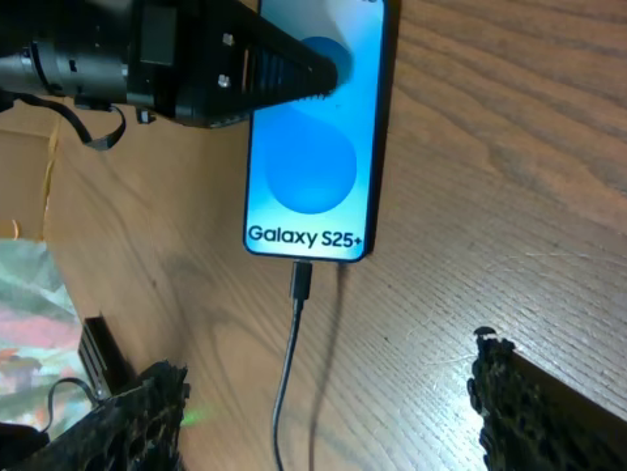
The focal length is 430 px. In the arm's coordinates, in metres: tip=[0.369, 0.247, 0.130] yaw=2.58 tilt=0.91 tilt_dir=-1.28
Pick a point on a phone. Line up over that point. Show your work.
Phone: pixel (316, 152)
Where the gripper would land: (523, 336)
Offset right in the picture ≈ -0.096 m
Offset up in the picture ≈ 0.098 m
Picture right, in the arm's axes = (cos(yaw), sin(yaw)) = (cos(2.58), sin(2.58)) = (-0.846, 0.533)
Picture up, in the arm's axes = (-sin(yaw), cos(yaw)) = (-0.533, -0.846)
Move = offset right × picture right + offset up × picture up = -0.096 × (-0.846, 0.533) + 0.098 × (-0.533, -0.846) = (0.029, -0.134) m
Goal = tip + move = (0.369, 0.247) + (0.029, -0.134) = (0.398, 0.113) m
Length of the move = √(0.029² + (-0.134)²) = 0.137 m
Lined up before the move (within 0.02 m)? 0.137 ≥ 0.02, so no
